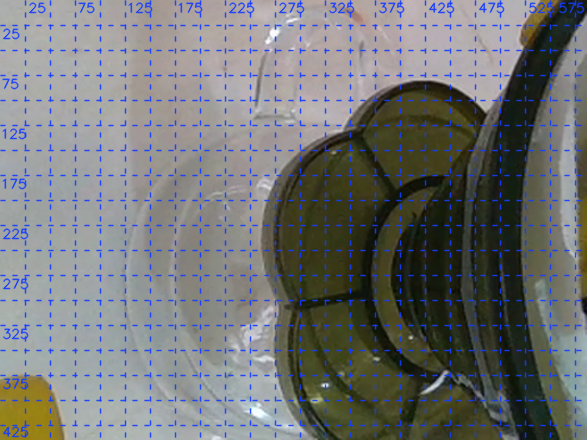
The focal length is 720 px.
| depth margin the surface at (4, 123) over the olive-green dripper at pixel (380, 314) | 60 mm. |
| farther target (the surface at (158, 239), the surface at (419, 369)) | The surface at (158, 239). |
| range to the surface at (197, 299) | 249 mm. |
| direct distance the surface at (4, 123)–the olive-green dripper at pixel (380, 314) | 133 mm. |
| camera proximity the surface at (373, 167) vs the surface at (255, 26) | The surface at (373, 167). |
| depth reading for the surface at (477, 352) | 103 mm. |
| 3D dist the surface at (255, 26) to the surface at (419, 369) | 154 mm. |
